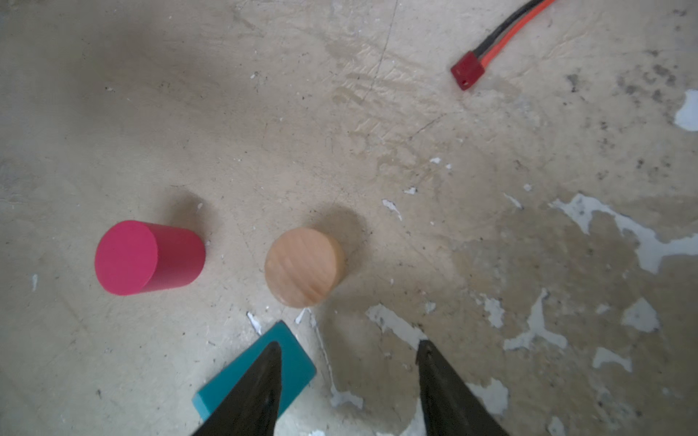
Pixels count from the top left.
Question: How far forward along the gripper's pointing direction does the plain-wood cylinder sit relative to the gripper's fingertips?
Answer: 1.7cm

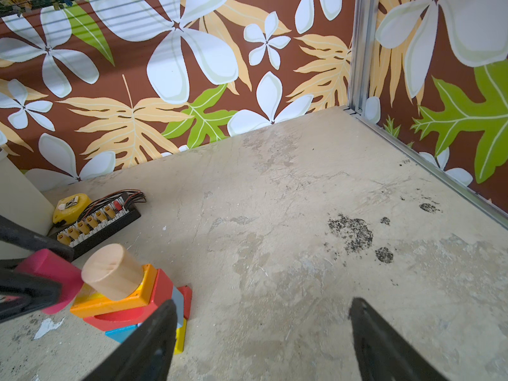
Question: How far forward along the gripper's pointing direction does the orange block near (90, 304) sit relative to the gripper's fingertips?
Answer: 5.1cm

